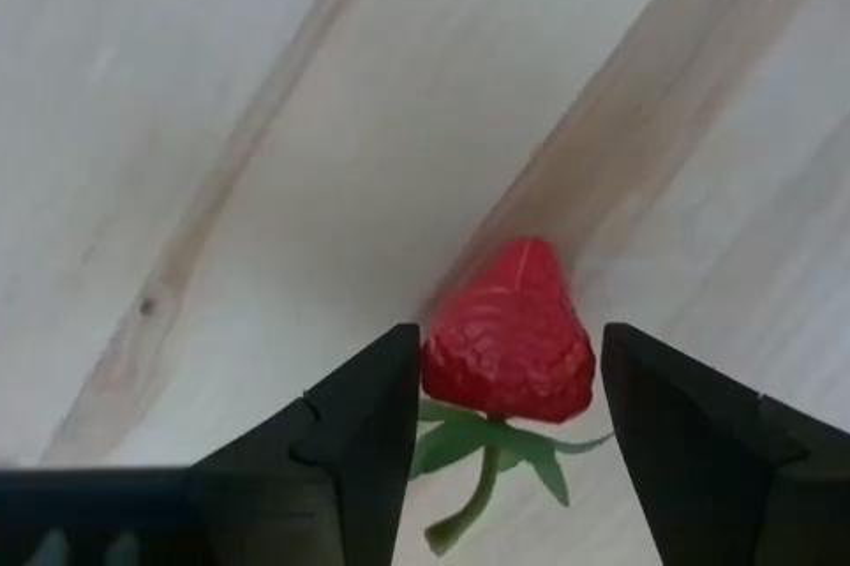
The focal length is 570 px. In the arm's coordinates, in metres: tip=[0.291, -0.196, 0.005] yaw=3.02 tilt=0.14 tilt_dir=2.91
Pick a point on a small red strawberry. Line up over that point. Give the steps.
Small red strawberry: pixel (510, 351)
Where the gripper would land: (515, 353)
Offset right in the picture ≈ -0.004 m
Offset up in the picture ≈ 0.009 m
Picture right, in the arm's axes = (cos(yaw), sin(yaw)) = (cos(3.02), sin(3.02)) = (-0.993, 0.121)
Picture up, in the arm's axes = (-sin(yaw), cos(yaw)) = (-0.121, -0.993)
Move = offset right × picture right + offset up × picture up = -0.004 × (-0.993, 0.121) + 0.009 × (-0.121, -0.993) = (0.003, -0.009) m
New position = tip + move = (0.291, -0.196) + (0.003, -0.009) = (0.294, -0.205) m
Distance to move = √(0.003² + (-0.009)²) = 0.009 m
Lined up before the move (within 0.02 m)? 0.009 < 0.02, so yes
